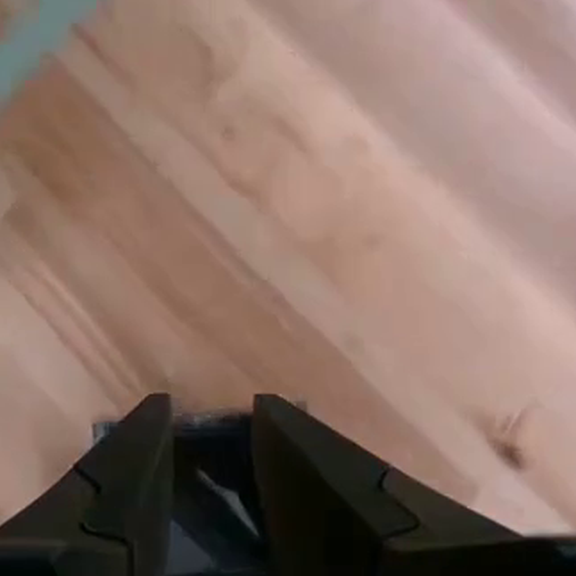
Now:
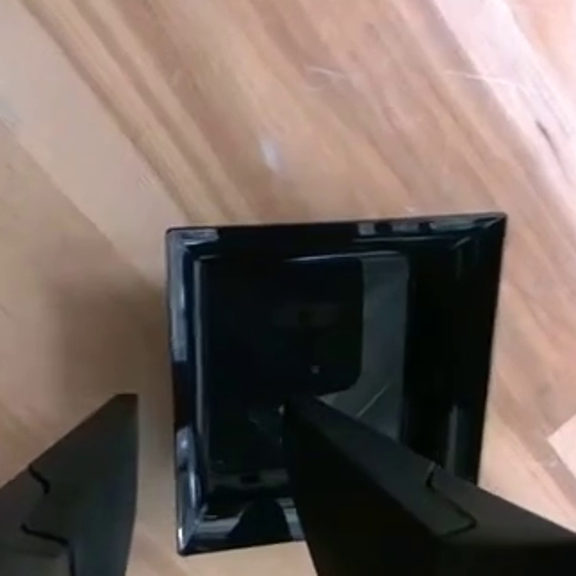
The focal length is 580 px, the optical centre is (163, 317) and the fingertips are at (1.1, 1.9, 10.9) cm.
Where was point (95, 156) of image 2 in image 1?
[61, 371]
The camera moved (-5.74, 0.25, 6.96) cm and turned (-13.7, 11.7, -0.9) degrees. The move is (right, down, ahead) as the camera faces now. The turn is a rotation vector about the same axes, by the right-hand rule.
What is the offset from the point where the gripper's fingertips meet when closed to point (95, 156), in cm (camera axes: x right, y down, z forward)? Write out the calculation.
Match in image 1: (61, 371)
Lens distortion: small
Corrected for the turn = (61, 371) rotated by (13.7, -11.7, 0.9) degrees = (-69, 227)
Shift in x = -69 − 95 = -164 px
Pixels from centre = -69 − 163 = -232 px
Depth = (focal length × move right − pixels from centre × move ahead) ÷ shift = (580 × (-5.74) − (-232) × 6.96) ÷ (-164) = (-3329.2 − (-1614.72)) ÷ (-164) = -1714.48 ÷ (-164) = 10.5 cm
Right of the camera = (x − centre x) × depth ÷ focal length = (95 − 163) × 10.5 ÷ 580 = -1.2 cm
Down from the camera = (y − centre y) × depth ÷ focal length = (156 − 317) × 10.5 ÷ 580 = -2.9 cm
Offset = (right, down, depth) − fingertips = (-1.2, -2.9, 10.5) − (1.1, 1.9, 10.9) = (-2.3, -4.8, -0.4) cm
Between the fingers? no
